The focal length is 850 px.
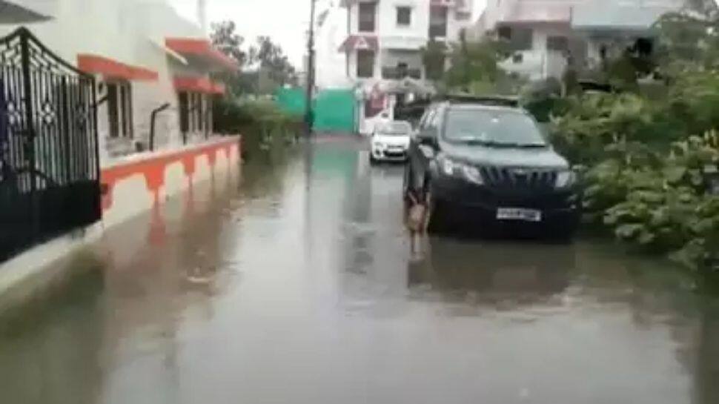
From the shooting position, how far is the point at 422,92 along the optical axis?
144ft

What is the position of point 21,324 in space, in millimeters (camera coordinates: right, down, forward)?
(-2469, 893, 6207)

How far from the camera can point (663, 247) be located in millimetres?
9602

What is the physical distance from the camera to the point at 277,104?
3325 centimetres

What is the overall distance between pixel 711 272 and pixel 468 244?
2.71 m

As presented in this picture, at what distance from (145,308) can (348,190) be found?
9.98 metres

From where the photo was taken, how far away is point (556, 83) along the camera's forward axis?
22.2 metres

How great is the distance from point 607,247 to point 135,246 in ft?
18.0

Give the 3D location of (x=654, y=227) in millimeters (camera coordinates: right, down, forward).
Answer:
(3286, 289, 9461)

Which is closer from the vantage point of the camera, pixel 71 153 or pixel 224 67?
pixel 71 153

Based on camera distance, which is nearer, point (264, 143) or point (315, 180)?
point (315, 180)

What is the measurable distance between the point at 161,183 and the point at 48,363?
8.47m

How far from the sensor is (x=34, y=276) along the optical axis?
770 centimetres

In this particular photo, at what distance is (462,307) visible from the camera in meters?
6.99

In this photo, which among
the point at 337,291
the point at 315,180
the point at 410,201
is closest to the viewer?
the point at 337,291

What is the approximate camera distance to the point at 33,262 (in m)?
7.83

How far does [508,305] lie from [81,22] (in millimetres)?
10959

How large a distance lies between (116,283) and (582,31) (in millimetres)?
25716

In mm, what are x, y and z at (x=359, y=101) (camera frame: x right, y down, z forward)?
(-20, -5482, 46250)

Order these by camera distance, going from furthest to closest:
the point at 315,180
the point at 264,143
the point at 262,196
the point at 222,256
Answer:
1. the point at 264,143
2. the point at 315,180
3. the point at 262,196
4. the point at 222,256

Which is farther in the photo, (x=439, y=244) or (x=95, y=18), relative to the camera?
(x=95, y=18)

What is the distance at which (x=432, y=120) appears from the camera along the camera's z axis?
12.1m

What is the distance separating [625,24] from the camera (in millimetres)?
28656
